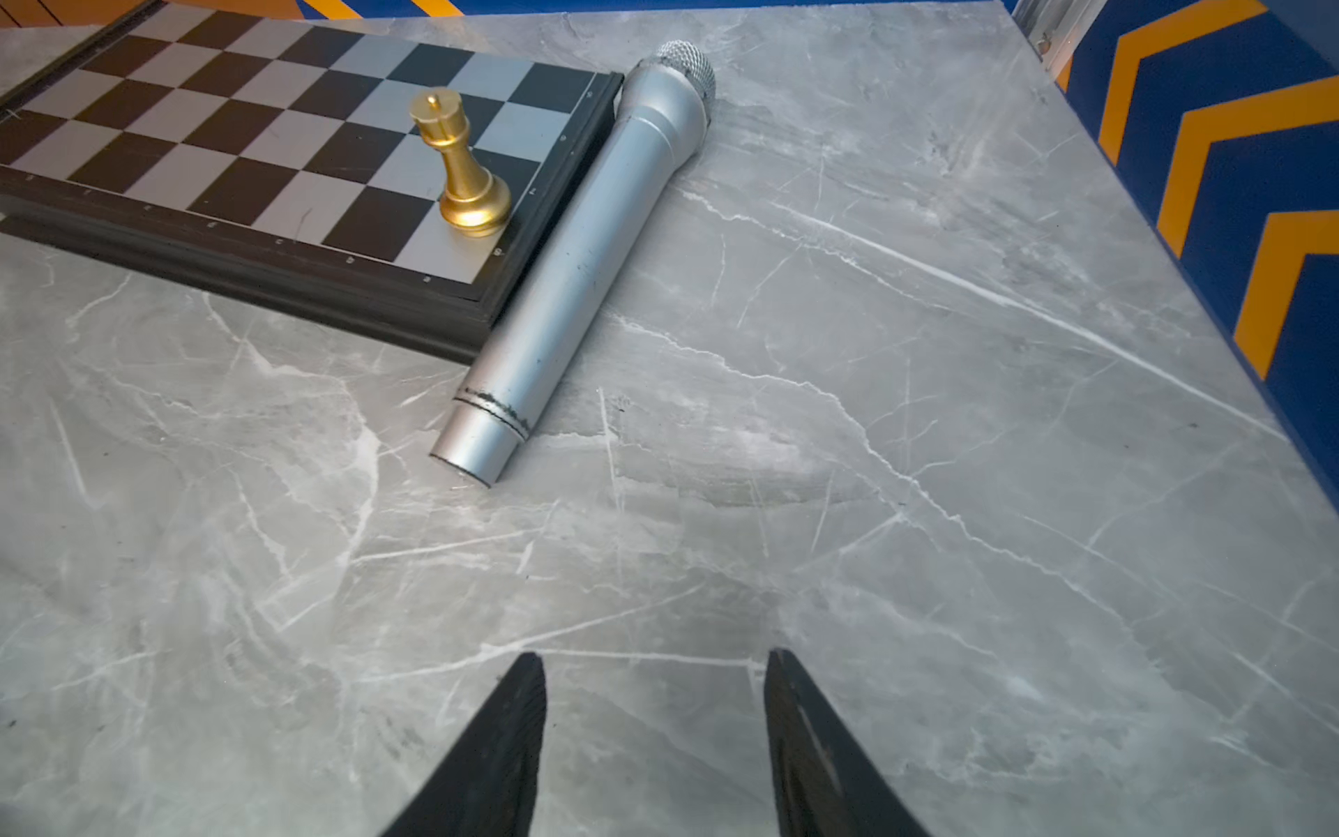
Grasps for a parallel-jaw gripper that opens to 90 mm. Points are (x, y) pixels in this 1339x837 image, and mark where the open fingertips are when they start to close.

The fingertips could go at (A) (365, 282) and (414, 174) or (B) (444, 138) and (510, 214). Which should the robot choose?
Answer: B

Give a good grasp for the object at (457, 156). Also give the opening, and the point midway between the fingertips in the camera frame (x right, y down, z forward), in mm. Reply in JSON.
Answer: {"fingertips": [[418, 201], [516, 167]], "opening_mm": 40, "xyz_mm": [-73, -82, 186]}

